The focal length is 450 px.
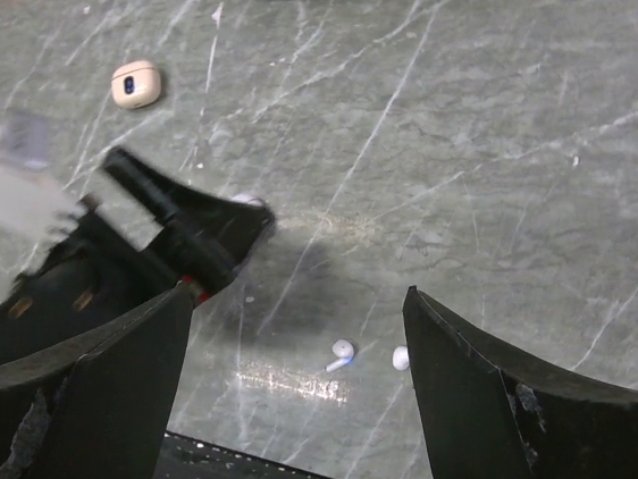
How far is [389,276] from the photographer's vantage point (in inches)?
14.70

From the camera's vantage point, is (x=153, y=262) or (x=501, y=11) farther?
(x=501, y=11)

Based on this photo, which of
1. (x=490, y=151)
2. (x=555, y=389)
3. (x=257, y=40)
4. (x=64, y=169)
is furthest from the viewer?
(x=64, y=169)

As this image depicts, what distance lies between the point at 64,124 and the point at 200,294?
0.354 m

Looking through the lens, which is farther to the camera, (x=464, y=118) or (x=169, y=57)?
(x=169, y=57)

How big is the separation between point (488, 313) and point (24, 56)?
593 millimetres

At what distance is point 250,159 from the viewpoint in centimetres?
42.5

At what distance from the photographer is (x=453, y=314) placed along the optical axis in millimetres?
118

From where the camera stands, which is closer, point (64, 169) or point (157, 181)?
point (157, 181)

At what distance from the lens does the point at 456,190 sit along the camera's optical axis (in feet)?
1.207

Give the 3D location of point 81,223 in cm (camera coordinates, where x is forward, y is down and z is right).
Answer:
(25.2, -0.9, -13.6)

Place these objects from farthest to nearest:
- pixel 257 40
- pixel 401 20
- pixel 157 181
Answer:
pixel 257 40, pixel 401 20, pixel 157 181

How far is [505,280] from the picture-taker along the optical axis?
34.8cm

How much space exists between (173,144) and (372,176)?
0.210 m

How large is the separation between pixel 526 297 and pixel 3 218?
1.179 feet

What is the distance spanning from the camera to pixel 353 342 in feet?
1.227

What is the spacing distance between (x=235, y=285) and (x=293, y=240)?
69 millimetres

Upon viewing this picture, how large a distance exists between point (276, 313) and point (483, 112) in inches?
9.63

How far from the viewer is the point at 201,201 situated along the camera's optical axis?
279 millimetres

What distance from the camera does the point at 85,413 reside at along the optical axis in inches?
3.21

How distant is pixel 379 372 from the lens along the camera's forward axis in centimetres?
36.5

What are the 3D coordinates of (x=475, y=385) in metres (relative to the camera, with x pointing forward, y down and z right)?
(0.084, 0.027, 0.029)

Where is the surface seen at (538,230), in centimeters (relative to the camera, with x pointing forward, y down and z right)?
(34.7, -0.6, 17.0)
